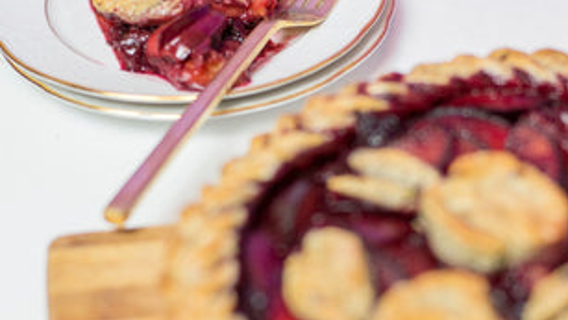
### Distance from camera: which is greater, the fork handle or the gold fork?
the gold fork

